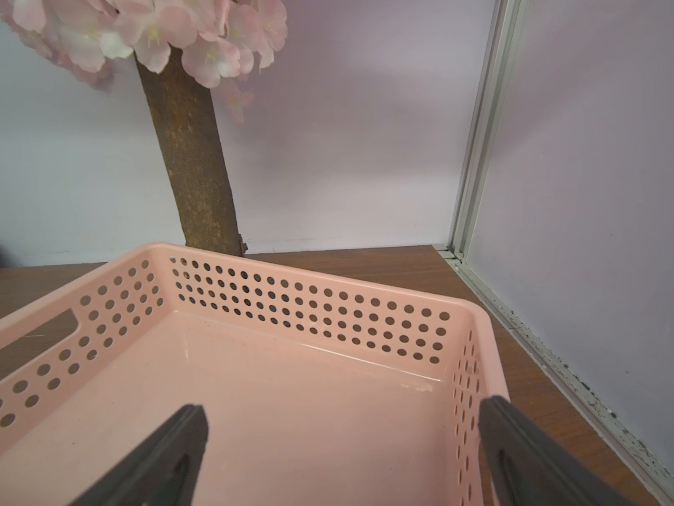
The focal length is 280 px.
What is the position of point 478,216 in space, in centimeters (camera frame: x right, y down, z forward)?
(24.6, -6.0, 50.2)

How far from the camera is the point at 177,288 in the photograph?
30.5cm

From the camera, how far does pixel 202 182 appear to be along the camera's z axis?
27.0 centimetres

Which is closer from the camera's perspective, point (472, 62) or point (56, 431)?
point (56, 431)

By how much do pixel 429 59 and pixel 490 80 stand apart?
0.100 metres

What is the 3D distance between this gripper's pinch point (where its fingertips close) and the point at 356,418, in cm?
15.1

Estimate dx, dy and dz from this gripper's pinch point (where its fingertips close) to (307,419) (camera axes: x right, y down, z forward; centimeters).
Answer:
(-2.1, 7.2, 12.9)

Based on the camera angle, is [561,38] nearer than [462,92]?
Yes

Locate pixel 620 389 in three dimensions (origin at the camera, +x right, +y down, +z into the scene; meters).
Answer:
(0.278, 0.125, 0.285)

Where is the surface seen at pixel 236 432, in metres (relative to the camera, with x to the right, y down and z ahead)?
(-0.077, 0.128, 0.213)

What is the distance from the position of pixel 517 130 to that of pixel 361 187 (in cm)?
23.3

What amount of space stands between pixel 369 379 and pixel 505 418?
186 mm

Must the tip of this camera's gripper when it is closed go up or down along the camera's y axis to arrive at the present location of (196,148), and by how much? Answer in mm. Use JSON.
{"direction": "up", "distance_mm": 141}

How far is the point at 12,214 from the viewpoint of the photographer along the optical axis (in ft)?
1.375

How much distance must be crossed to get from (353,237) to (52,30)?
422mm

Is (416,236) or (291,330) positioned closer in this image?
(291,330)

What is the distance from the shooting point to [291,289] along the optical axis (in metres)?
0.262

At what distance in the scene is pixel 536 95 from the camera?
378 mm

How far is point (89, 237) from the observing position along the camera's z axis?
1.467 ft

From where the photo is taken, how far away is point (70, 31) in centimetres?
16.2

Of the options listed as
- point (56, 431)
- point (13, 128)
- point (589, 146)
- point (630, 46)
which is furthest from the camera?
point (13, 128)

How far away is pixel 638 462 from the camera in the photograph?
0.243m

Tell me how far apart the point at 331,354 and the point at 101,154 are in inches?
16.71

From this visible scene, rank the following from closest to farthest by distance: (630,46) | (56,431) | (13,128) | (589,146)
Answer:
(56,431) → (630,46) → (589,146) → (13,128)

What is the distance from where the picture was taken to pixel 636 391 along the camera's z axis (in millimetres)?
271

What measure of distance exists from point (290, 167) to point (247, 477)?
1.223 feet

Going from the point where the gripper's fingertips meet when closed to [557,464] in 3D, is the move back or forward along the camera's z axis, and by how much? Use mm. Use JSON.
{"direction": "back", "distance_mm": 28}
